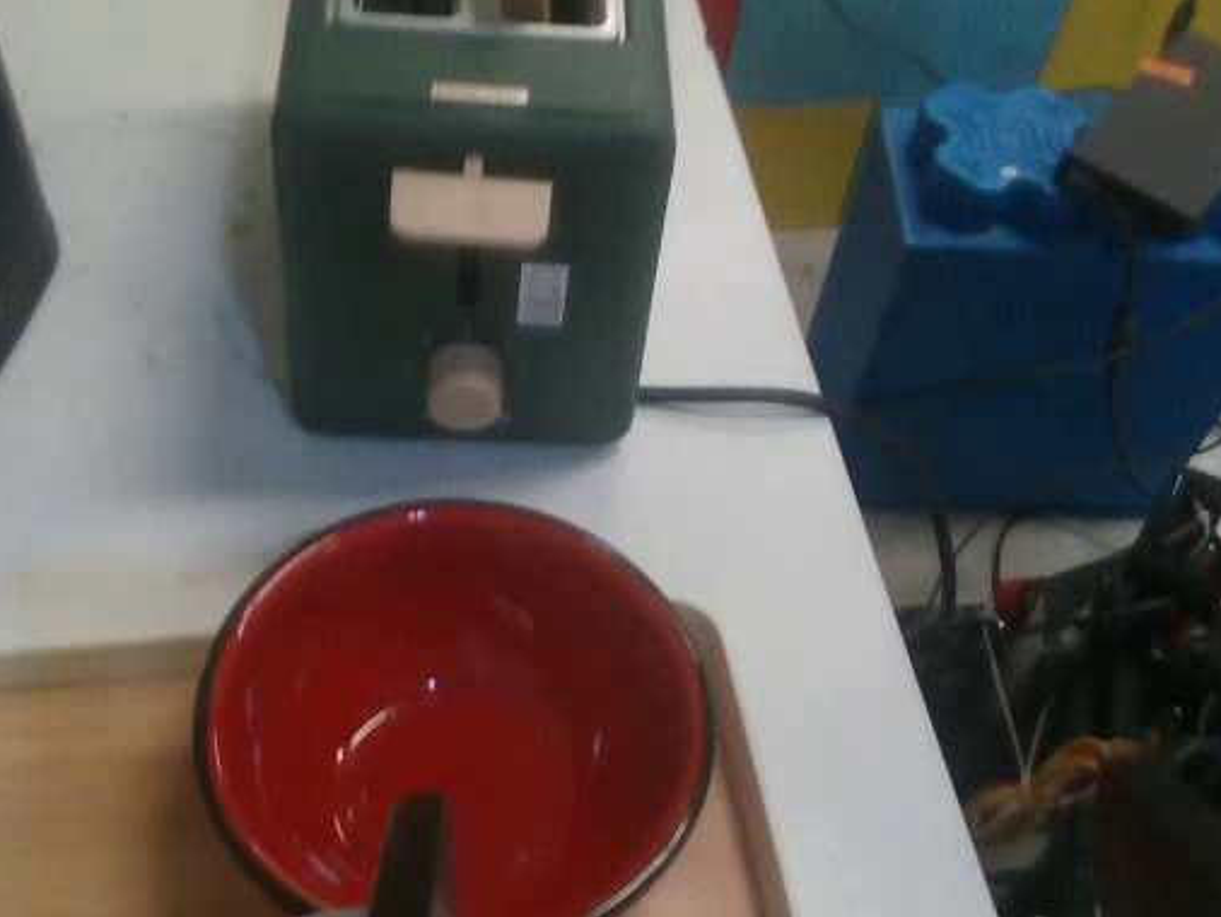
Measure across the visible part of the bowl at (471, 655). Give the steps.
Actual span ≈ 15.2 cm
Edge pixels: (213, 650), (704, 793)
Apparent span = √((704 − 213)² + (793 − 650)²) = 511 px
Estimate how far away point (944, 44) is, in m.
1.32
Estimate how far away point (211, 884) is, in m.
0.46
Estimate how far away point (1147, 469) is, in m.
1.23
